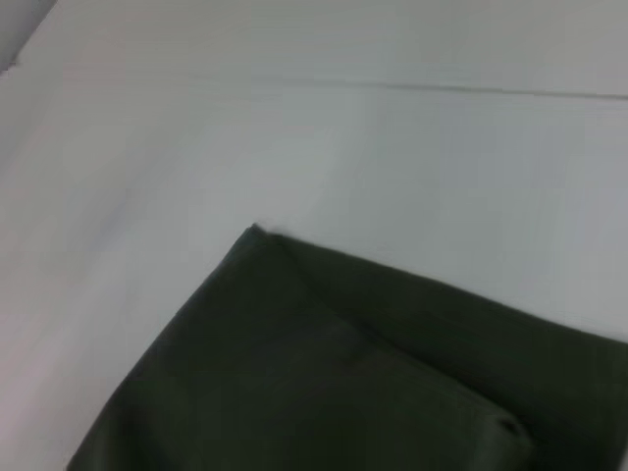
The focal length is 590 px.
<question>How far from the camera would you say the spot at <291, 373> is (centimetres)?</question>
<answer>34.0 cm</answer>
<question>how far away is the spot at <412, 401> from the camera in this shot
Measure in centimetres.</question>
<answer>29.7 cm</answer>
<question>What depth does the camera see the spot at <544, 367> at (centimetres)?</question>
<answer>27.9 cm</answer>
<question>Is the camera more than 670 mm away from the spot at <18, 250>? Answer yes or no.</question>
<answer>no</answer>
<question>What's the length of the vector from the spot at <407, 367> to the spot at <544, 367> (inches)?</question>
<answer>2.6 in</answer>
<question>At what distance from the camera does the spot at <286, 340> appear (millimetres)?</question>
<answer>353 mm</answer>
